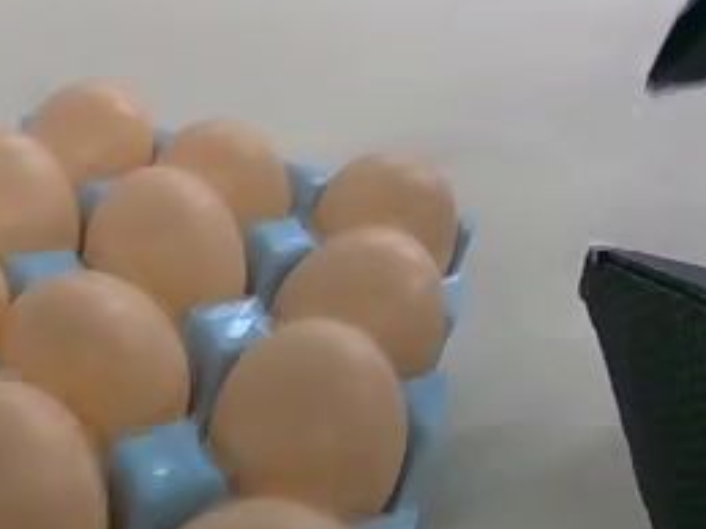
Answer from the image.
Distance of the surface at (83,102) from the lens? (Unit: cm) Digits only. 30.8
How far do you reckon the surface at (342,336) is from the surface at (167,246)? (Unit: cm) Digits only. 5.3
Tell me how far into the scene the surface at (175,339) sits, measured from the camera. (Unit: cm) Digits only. 22.6
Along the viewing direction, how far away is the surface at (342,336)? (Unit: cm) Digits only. 23.1
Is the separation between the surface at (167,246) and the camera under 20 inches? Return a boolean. True
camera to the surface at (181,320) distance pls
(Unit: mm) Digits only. 251
